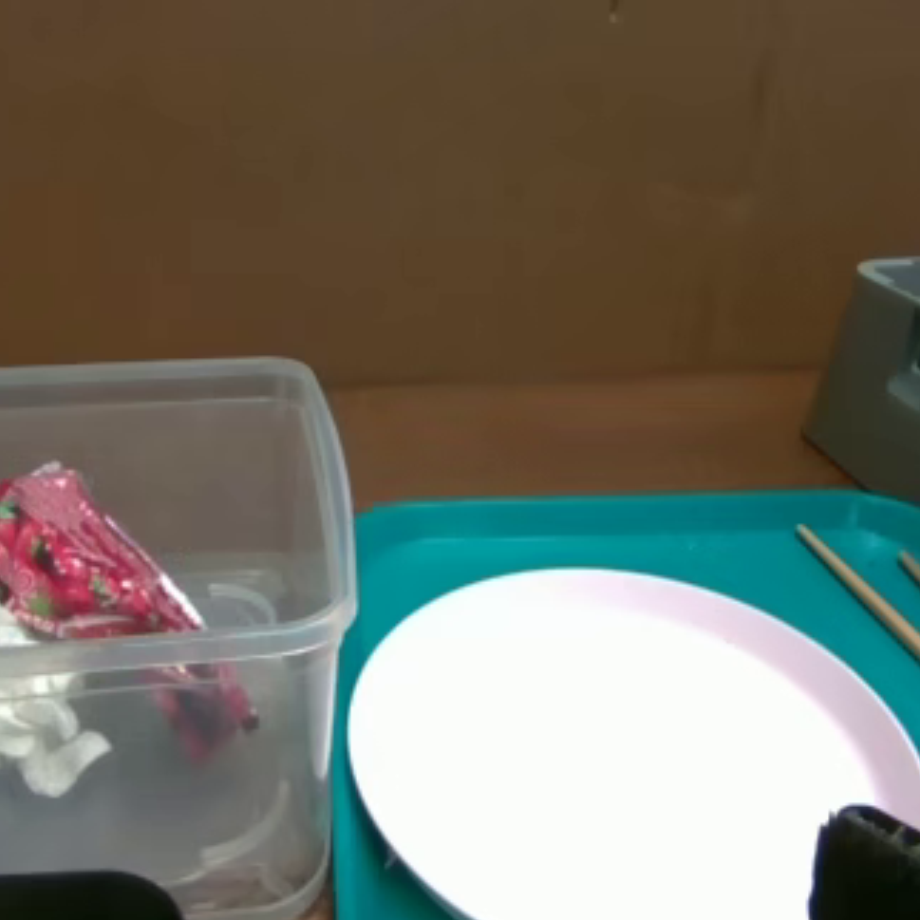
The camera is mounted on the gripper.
Q1. How much do the fingers need to go left or right to get in line with the large teal plastic tray at pixel 704,539? Answer in meters.
A1. Right by 0.159 m.

Q2. How far forward along the gripper's pointing direction does the large teal plastic tray at pixel 704,539 sit relative to the gripper's fingertips? Answer in meters.
A2. 0.326 m.

